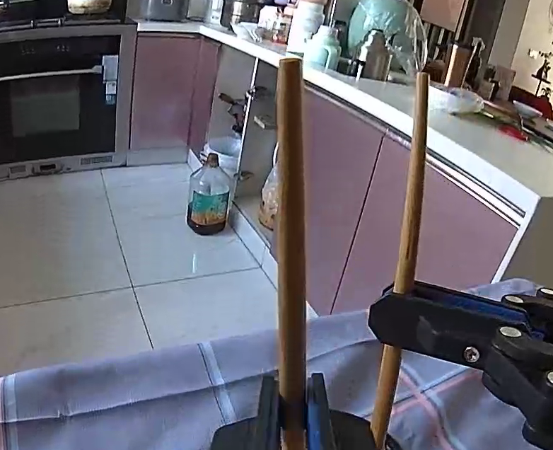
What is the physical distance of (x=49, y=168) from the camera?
2106mm

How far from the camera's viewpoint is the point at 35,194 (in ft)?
6.345

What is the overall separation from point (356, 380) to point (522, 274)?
577 millimetres

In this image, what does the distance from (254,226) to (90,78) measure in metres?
1.154

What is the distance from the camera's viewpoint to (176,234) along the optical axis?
1840 mm

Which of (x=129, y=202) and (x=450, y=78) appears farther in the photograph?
(x=129, y=202)

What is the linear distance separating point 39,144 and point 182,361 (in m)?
2.109

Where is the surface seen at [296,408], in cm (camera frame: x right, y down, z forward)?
(0.5, 4.9, 11.0)

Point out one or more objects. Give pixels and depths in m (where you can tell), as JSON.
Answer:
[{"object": "tiled kitchen floor", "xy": [60, 259], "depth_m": 1.559}, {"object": "upright wooden chopstick", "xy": [290, 245]}]

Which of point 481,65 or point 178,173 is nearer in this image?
point 178,173

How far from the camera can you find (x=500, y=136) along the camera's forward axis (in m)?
1.026

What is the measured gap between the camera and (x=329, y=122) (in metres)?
1.185

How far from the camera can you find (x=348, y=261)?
1.159m

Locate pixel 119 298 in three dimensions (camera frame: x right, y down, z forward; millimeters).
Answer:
(-552, 248, 1440)

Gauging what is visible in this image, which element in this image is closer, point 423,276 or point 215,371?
point 215,371

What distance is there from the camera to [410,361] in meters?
0.403

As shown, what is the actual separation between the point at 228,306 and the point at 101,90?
1.330 meters

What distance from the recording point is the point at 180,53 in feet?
6.907
